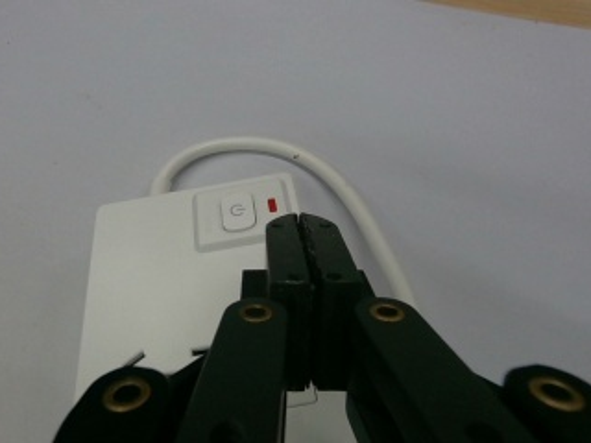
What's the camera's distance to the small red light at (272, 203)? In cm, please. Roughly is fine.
16

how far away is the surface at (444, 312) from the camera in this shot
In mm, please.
159

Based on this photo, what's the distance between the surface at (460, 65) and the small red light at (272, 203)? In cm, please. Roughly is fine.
16

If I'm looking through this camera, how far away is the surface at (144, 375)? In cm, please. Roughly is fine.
6

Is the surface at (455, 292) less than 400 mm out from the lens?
yes

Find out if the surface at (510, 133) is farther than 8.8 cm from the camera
yes

